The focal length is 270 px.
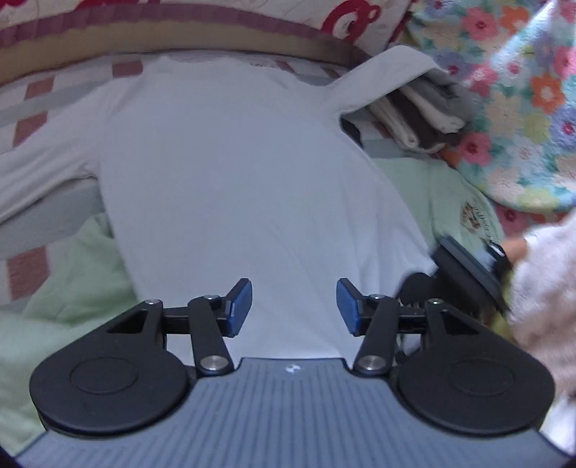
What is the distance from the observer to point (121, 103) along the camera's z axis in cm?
33.2

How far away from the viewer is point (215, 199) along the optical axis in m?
0.314

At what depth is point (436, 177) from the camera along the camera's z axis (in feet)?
1.961

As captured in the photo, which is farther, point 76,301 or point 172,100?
point 172,100

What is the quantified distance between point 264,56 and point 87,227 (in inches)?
22.63

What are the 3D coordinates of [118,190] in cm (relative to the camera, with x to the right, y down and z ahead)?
(-20.2, -3.9, 26.6)

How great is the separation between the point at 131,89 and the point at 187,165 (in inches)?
8.08

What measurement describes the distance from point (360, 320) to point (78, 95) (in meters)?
0.509

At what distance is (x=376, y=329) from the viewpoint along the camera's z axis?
0.255 feet

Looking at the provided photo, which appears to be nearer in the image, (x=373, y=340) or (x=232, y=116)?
(x=373, y=340)

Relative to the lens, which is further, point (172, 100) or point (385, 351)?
point (172, 100)

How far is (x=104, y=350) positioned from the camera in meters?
0.056

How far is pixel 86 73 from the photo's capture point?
13.12 inches

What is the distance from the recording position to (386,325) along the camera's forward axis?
80 millimetres

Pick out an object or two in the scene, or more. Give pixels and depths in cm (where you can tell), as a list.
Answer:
- pale green blanket (72, 288): 18.7 cm
- red-patterned cushion (215, 14): 44.2 cm
- pink-and-white checked quilt (32, 104)
- floral blanket (511, 90)

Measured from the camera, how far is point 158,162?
307mm

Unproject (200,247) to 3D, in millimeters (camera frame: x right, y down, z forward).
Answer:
(-97, 25, 278)
